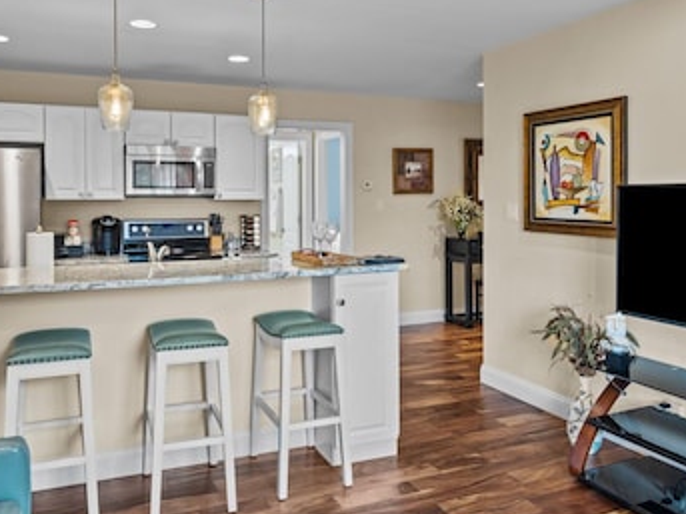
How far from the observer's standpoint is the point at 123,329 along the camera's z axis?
9.89 ft

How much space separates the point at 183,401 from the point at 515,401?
7.19 ft

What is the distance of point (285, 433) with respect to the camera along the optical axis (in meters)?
2.89

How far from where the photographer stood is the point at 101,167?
481 centimetres

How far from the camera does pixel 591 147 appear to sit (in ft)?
11.6

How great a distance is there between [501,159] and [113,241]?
315 centimetres

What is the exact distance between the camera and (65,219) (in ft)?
16.6

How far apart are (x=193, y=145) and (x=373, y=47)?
71.3 inches

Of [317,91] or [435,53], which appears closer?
[435,53]

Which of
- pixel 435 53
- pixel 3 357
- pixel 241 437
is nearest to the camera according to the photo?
pixel 3 357

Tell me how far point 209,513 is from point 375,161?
13.8 ft

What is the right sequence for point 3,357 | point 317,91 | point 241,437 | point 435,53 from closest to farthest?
point 3,357, point 241,437, point 435,53, point 317,91

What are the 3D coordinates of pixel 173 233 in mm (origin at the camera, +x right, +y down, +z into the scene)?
(-1438, -215, 5164)

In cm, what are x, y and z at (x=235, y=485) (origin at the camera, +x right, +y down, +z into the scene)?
(-48, 99, 282)

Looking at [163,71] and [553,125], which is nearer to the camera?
[553,125]

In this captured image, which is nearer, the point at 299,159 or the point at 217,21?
the point at 217,21

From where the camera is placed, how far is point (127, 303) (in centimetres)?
300

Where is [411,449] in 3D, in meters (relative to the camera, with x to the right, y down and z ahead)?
(0.36, 1.01, 3.45)

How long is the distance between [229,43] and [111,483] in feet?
8.87

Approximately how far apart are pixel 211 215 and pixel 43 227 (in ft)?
4.55

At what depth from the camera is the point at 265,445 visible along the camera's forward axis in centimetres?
337

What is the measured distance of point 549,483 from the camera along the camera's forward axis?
10.1ft

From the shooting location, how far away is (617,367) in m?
2.93
